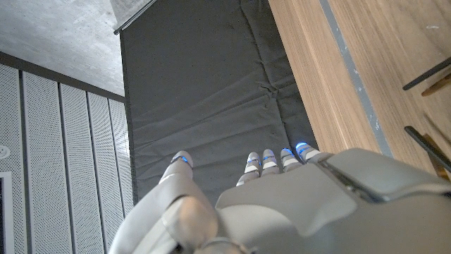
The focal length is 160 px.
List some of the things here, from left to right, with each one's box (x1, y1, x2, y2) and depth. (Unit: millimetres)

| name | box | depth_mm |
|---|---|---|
| white perforated panel | [61, 85, 104, 253] | 1171 |
| white perforated panel | [88, 93, 123, 249] | 1381 |
| white perforated panel | [109, 99, 133, 215] | 1697 |
| black fabric sheet | [121, 0, 316, 205] | 702 |

